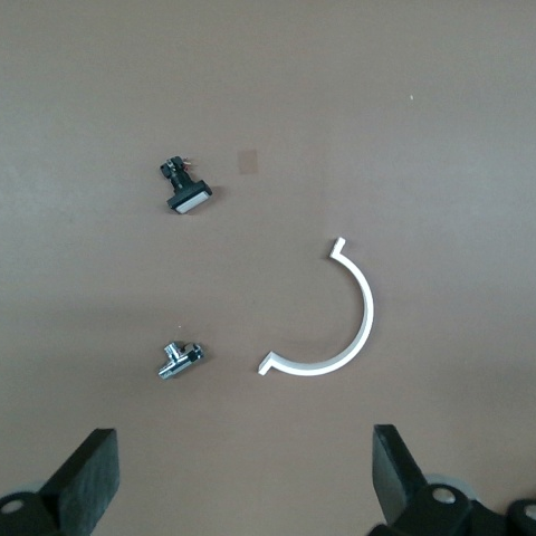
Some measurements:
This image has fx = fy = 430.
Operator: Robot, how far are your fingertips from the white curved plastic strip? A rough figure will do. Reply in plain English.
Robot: Roughly 371 millimeters.
